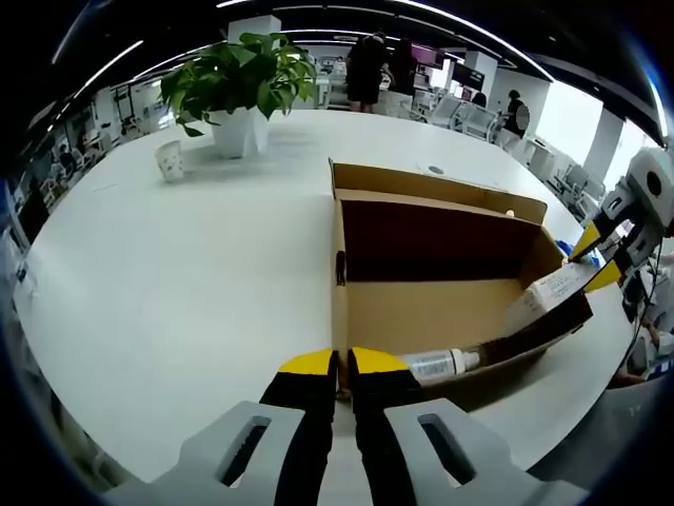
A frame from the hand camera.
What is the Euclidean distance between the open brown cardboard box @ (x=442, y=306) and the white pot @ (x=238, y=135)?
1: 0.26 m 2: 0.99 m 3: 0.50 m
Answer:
3: 0.50 m
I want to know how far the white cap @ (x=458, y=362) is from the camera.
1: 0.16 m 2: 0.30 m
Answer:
1: 0.16 m
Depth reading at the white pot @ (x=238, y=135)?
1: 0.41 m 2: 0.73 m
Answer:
1: 0.41 m
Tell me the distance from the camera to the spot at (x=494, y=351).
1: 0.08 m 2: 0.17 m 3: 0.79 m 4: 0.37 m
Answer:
2: 0.17 m
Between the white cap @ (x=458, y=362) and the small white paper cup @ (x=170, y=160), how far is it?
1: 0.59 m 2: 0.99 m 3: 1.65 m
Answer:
1: 0.59 m
